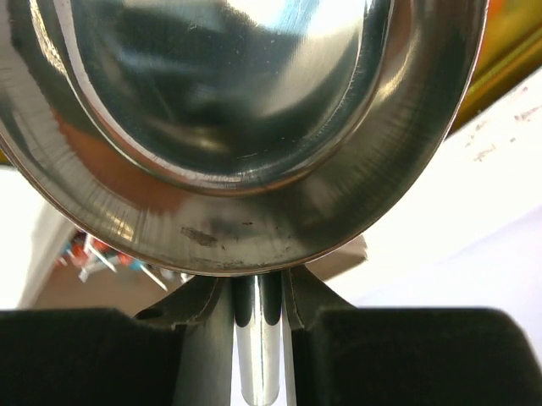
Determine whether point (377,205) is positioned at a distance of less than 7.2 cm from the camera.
No
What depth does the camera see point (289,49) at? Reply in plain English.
Close to 11.8 cm.
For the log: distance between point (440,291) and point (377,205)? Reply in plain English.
Best guess: 39.5 cm.
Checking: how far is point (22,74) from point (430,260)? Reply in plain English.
Looks like 47.0 cm.
